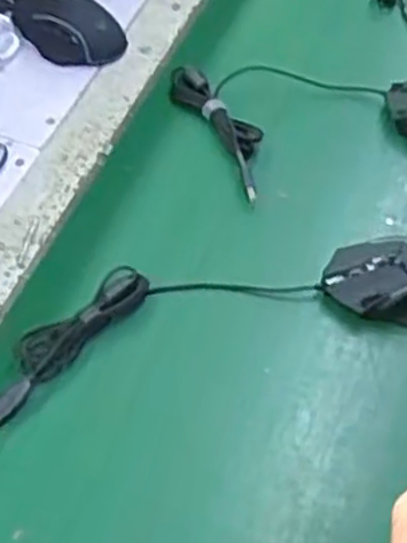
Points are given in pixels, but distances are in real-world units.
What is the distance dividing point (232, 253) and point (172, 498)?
0.693 feet

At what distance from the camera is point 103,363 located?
0.619 m

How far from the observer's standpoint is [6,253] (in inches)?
27.05

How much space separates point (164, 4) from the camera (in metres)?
0.864

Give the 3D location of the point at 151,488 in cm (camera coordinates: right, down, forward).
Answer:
(-3.6, 15.4, 58.0)

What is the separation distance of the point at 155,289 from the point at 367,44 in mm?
342

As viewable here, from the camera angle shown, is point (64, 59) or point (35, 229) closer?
point (35, 229)

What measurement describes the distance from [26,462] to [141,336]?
0.414ft

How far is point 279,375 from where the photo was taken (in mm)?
629

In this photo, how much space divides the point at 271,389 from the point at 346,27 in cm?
39.8

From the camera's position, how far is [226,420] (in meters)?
0.606

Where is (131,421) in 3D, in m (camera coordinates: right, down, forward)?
(-0.052, 0.109, 0.599)

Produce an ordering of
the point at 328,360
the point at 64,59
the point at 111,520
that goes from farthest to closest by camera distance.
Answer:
the point at 64,59 > the point at 328,360 > the point at 111,520

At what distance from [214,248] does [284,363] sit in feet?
0.395

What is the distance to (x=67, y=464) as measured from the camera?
58.1 cm

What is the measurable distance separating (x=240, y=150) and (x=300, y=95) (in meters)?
0.095

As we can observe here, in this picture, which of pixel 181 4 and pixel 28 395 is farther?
pixel 181 4

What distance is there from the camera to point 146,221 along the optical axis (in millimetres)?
722

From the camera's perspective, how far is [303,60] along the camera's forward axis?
0.797 meters

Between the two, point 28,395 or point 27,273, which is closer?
point 28,395

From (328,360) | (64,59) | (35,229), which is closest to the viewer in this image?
(328,360)

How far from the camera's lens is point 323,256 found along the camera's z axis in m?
0.689

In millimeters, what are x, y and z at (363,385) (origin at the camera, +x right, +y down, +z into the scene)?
(121, 86, 621)
